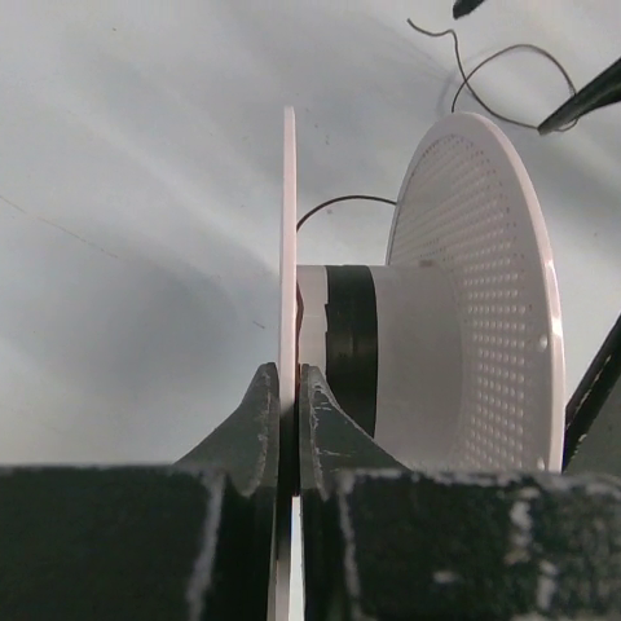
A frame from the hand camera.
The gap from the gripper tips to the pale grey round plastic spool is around 2.5 inches.
